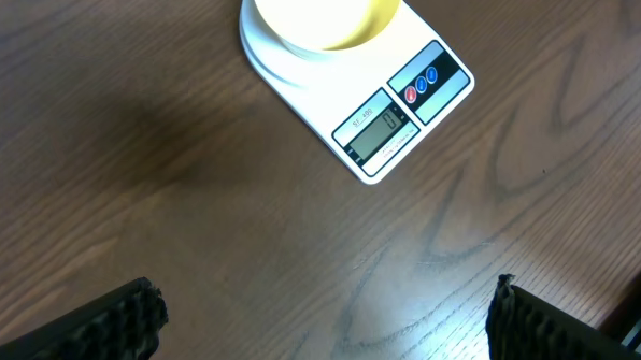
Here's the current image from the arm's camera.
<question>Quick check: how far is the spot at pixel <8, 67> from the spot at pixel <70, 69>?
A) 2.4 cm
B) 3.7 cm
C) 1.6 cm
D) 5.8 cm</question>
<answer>D</answer>
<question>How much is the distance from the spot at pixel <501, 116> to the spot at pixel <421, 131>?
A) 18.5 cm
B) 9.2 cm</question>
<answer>B</answer>
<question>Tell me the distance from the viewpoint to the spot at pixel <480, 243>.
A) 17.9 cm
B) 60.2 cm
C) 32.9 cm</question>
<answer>C</answer>
